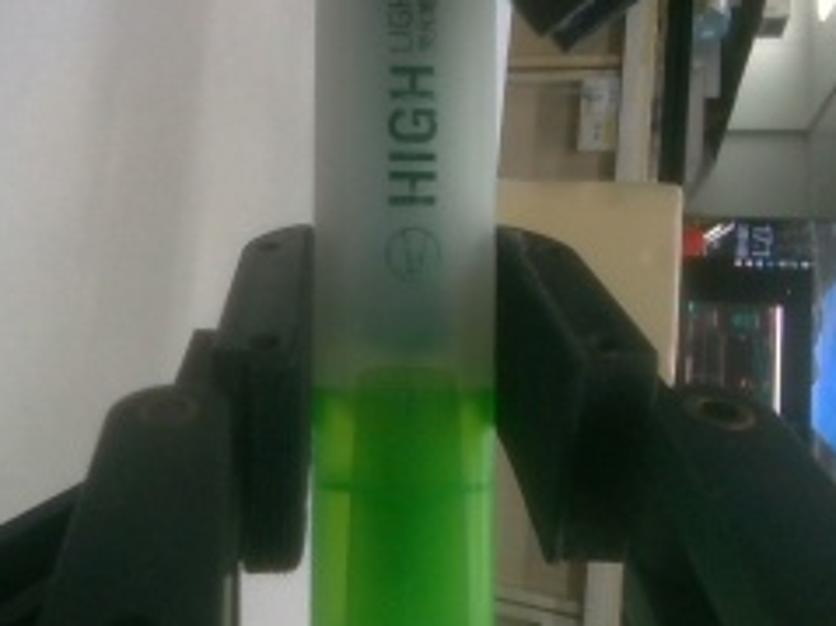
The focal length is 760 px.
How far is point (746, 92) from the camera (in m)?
3.41
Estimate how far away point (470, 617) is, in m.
0.08
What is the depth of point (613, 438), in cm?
6.9
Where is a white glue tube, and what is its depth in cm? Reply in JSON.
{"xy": [404, 5], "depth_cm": 8.2}
